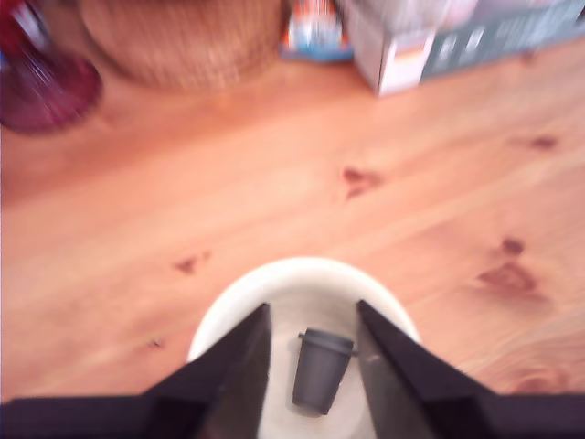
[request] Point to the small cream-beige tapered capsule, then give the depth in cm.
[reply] I don't see any small cream-beige tapered capsule in this image.
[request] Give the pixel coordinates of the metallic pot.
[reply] I can't find the metallic pot in this picture.
[request] Need depth of the white bowl seen at 228,306 from the camera. A rough figure will do.
[reply] I'd estimate 20 cm.
[request] Give the pixel coordinates of the grey coffee capsule.
[reply] 322,370
